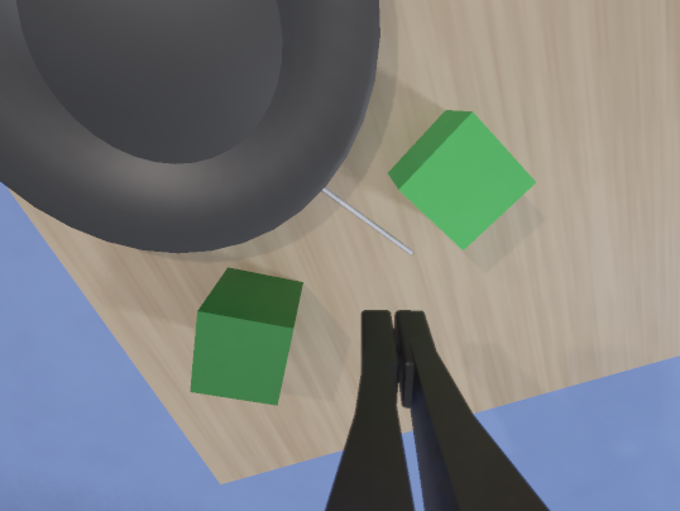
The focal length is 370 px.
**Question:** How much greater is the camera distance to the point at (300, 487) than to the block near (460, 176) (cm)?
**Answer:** 12.9 cm

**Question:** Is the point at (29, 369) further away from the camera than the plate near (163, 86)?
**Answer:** Yes

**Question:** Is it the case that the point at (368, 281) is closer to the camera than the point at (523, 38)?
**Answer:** No

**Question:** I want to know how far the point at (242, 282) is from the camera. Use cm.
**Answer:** 19.9 cm

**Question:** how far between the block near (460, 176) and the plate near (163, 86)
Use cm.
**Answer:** 13.9 cm

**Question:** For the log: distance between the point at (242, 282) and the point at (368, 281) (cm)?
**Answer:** 7.0 cm

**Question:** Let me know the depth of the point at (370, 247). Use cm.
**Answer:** 20.7 cm

